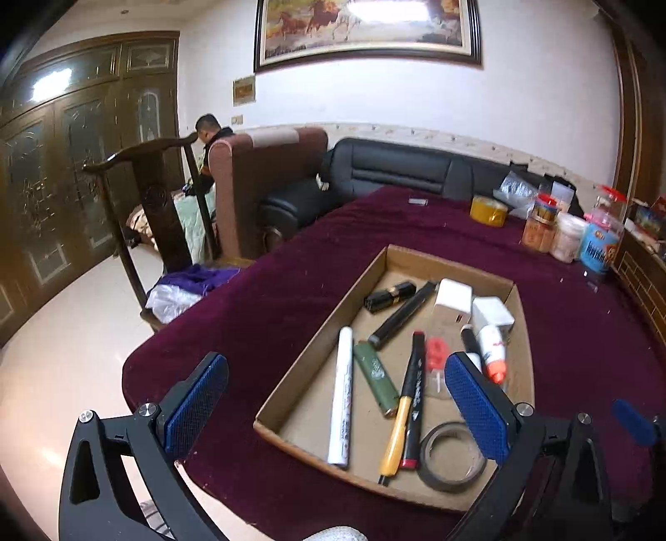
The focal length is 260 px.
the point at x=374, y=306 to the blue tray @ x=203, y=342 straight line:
Blue tray not visible.
d(the cardboard tray @ x=324, y=331, the point at x=460, y=372):
15.3 centimeters.
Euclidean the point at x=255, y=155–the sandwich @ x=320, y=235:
Not found.
